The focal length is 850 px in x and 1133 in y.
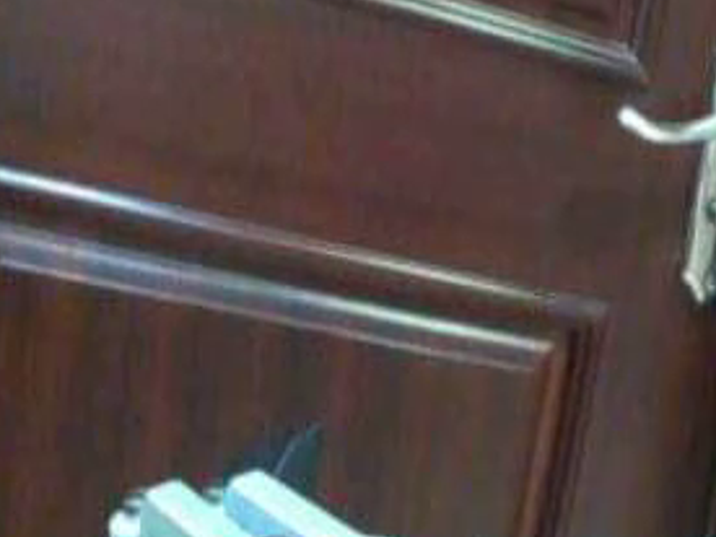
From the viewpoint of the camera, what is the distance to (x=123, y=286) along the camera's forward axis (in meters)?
0.578

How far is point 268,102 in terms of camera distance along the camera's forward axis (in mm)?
557

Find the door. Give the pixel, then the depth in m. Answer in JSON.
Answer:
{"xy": [317, 58], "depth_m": 0.553}

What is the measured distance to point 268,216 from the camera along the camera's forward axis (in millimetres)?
572

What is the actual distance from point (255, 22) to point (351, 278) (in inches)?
5.59

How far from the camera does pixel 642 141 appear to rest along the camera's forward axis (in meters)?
0.573

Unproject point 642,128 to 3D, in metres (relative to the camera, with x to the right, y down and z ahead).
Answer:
(0.184, -0.068, 0.525)

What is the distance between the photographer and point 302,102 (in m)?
0.558

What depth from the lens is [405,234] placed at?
0.578 m

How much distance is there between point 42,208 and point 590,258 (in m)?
0.361

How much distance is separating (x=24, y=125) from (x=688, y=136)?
0.420 m

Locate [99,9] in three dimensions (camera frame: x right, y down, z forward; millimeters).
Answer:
(-157, -121, 542)

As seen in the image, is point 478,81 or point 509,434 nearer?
point 478,81

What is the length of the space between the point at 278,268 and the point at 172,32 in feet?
0.434

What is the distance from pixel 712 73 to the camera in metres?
0.567

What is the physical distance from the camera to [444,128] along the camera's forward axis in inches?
22.25

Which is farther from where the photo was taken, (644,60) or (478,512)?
(478,512)
